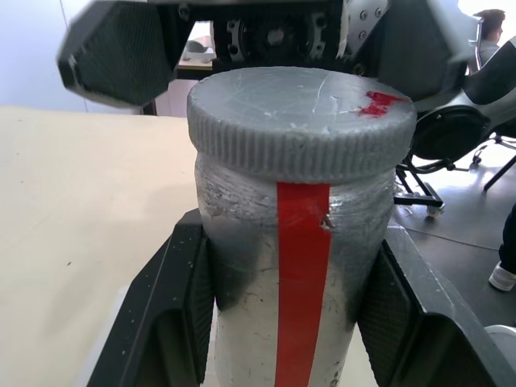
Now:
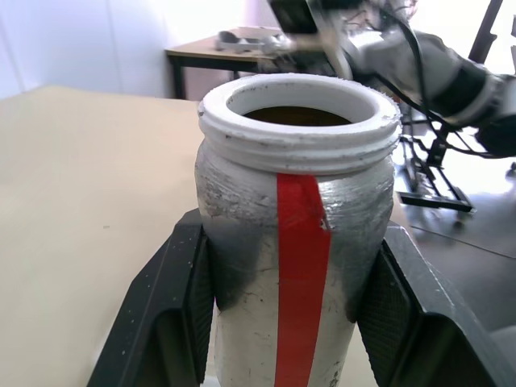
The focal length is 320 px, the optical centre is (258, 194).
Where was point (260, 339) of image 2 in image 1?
on the gripper
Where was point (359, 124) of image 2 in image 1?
moved
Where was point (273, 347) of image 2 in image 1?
on the gripper
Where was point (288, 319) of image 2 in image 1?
on the gripper
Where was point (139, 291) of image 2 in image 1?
on the gripper
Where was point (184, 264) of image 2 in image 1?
on the gripper
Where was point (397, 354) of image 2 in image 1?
on the gripper
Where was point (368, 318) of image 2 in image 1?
on the gripper
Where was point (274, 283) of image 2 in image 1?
on the gripper
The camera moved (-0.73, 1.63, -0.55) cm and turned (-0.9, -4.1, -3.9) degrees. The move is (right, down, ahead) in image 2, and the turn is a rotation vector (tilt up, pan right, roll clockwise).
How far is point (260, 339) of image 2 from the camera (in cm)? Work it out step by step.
In image 1: it moves with the camera, so can't triangulate
Depth: about 7.6 cm
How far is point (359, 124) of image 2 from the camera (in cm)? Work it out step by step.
In image 1: it moved, so can't triangulate
Depth: about 5.8 cm
